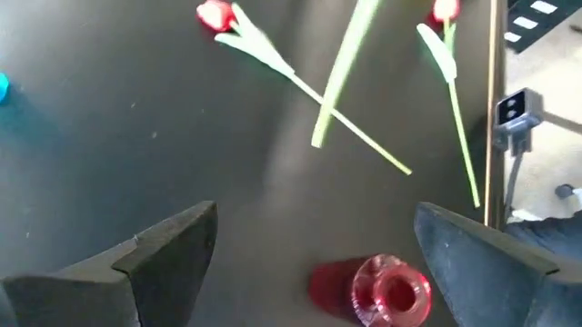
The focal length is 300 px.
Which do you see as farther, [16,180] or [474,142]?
[474,142]

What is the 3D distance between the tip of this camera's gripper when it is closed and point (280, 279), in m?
0.205

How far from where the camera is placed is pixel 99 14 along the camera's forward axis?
353 millimetres

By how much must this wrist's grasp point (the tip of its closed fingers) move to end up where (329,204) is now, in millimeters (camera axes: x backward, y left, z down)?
(-217, -30, 24)

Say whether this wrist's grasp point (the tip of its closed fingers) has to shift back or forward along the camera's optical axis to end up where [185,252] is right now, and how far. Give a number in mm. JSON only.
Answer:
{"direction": "back", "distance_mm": 30}

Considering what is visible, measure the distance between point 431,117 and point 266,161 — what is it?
0.233 meters

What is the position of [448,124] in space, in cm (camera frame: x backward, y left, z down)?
(-39.7, -21.1, -5.6)

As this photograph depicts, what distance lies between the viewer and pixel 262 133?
34.0 cm

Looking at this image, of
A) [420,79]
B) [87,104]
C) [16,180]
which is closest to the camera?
[16,180]

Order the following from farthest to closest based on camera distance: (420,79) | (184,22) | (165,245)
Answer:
(420,79) → (184,22) → (165,245)

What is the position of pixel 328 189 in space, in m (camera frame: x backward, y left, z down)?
(-0.332, -0.040, 0.026)

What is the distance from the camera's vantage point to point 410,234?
332mm

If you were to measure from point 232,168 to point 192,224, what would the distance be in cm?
24.0

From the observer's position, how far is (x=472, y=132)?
0.400m

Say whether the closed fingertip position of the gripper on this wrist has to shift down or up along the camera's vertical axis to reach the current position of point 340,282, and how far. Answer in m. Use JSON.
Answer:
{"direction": "down", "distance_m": 0.067}

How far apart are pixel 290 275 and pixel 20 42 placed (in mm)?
388

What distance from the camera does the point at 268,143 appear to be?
33.8 cm

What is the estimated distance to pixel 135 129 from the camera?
314 mm

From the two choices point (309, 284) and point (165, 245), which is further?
point (309, 284)

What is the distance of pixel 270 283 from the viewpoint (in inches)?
11.32

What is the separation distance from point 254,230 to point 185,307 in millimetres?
222

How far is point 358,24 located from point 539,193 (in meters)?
1.500

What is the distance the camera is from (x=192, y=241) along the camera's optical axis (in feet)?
0.274

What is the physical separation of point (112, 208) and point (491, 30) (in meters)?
0.603

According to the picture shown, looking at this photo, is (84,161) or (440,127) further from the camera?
(440,127)

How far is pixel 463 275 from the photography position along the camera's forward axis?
0.081 m

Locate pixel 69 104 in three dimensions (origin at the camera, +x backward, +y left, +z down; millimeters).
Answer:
(-309, 237, -65)
